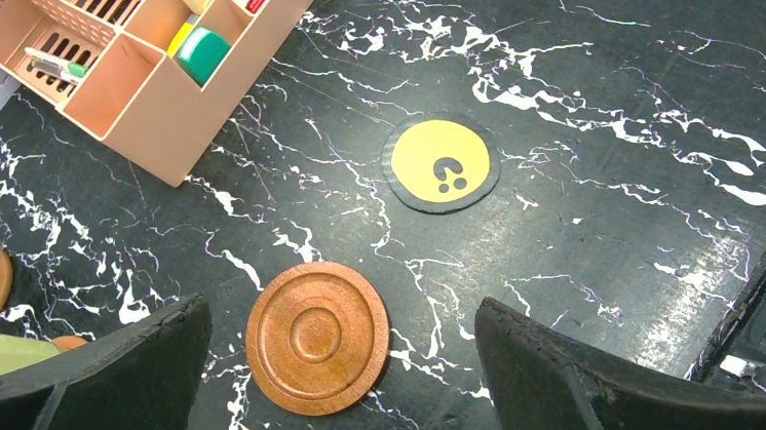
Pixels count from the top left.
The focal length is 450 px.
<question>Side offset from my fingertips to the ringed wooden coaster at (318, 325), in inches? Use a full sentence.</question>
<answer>The off-center distance of the ringed wooden coaster at (318, 325) from the gripper centerline is 0.8 in to the left.</answer>
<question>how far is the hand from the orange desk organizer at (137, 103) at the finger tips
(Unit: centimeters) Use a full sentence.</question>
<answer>From the fingertips, the distance to the orange desk organizer at (137, 103) comes to 27.7 cm.</answer>
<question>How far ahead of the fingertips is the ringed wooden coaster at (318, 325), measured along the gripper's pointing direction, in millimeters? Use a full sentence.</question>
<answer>Along the gripper's pointing direction, the ringed wooden coaster at (318, 325) lies ahead of the fingertips by 83 mm.</answer>
